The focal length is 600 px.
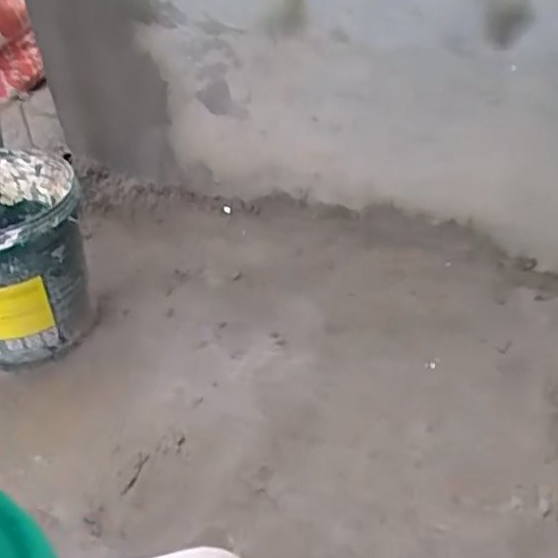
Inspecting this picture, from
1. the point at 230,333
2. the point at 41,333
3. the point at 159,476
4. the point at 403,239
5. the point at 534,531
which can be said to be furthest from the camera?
the point at 403,239

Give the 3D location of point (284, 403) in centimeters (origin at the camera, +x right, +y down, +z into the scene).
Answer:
(0.9, 21.9, 106.7)

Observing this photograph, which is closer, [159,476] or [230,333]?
[159,476]

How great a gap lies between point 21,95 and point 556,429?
1.89 meters

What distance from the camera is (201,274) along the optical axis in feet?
4.40

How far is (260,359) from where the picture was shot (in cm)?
115.4

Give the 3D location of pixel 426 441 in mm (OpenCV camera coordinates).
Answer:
(247, 272, 1009)

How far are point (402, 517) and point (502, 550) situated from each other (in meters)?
0.14

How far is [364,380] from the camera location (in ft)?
3.65

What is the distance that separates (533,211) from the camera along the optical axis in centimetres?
123.1

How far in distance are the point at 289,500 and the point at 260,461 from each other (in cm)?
8.3

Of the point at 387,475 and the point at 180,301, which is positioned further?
the point at 180,301

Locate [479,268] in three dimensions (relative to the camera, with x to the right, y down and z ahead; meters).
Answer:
(0.449, -0.023, 1.342)

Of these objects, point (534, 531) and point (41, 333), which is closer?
point (534, 531)

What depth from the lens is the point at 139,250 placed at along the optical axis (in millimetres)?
1456

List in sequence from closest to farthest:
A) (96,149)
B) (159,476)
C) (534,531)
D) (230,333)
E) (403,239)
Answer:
(534,531), (159,476), (230,333), (403,239), (96,149)

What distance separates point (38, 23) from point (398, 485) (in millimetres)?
1242

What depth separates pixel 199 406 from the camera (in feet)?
3.55

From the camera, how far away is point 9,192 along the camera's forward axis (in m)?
1.20

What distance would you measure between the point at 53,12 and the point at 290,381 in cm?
97.1

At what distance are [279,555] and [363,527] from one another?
130mm

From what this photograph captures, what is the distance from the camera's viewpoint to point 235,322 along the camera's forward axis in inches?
49.53

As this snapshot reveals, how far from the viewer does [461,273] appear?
4.415ft
